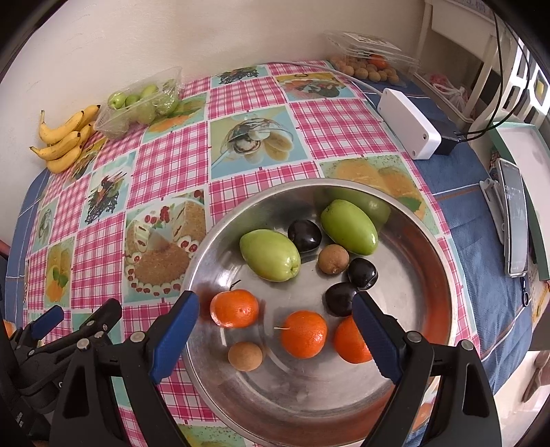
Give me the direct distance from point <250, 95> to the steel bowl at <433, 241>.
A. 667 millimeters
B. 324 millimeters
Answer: B
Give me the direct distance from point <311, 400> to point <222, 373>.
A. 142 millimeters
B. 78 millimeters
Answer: B
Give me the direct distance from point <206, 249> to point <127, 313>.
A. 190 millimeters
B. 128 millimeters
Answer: B
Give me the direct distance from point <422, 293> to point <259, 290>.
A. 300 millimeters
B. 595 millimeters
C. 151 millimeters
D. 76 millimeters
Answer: C
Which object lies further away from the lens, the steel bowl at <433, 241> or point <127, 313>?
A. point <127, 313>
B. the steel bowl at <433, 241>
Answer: A
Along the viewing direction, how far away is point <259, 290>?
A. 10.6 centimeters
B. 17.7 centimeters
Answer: B
